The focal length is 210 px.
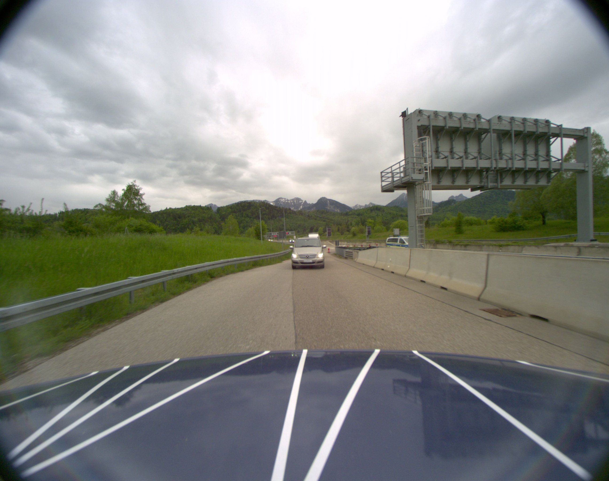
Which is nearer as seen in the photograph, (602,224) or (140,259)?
(140,259)

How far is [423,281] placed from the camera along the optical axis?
7.50 meters

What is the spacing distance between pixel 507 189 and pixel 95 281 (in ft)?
81.0

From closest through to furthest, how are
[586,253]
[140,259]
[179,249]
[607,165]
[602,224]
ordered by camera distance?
[140,259] < [179,249] < [586,253] < [607,165] < [602,224]

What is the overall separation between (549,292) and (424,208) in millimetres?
8860

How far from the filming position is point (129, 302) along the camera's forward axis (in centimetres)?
551

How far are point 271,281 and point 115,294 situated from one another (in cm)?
518

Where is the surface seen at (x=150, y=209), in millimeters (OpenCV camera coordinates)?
(-29105, -6233, 40080)

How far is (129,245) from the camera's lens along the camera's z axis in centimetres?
1186

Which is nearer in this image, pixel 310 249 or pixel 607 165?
pixel 310 249

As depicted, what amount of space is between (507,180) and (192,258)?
860 inches

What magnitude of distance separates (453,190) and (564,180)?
37.6m

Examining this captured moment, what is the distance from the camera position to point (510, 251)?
20.3 metres

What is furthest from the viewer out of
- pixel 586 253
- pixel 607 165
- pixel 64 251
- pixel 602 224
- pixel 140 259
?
pixel 602 224

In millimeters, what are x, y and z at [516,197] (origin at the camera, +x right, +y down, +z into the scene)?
(45148, -9796, 45785)

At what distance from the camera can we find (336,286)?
7.84 metres

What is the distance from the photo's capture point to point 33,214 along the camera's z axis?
445 inches

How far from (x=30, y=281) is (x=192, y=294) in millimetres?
4068

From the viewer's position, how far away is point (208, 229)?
44334 mm

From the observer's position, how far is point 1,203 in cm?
1018

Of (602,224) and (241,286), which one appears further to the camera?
(602,224)

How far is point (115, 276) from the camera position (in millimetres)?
7811

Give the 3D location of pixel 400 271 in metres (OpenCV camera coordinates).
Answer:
(4.12, 1.24, 9.28)
